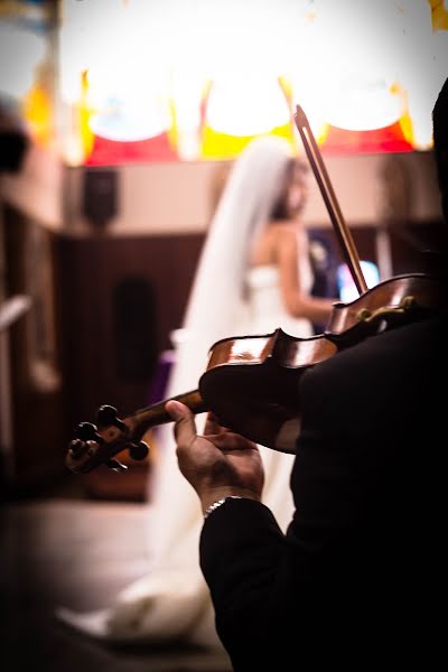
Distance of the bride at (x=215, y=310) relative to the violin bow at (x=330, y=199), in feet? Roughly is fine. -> 6 feet
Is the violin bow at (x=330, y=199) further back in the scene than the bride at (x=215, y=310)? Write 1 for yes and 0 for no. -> 0
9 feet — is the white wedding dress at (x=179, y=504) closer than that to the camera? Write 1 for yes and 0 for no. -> 0
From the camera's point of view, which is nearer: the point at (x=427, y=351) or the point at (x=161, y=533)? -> the point at (x=427, y=351)
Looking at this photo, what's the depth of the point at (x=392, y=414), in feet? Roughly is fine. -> 6 feet
